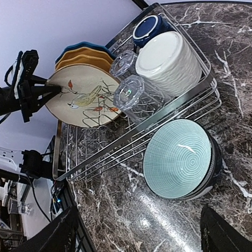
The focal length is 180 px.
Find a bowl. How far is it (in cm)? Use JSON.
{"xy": [180, 158], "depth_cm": 27.5}
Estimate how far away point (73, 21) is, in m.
0.596
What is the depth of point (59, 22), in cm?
57.1
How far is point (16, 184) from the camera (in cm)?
106.6
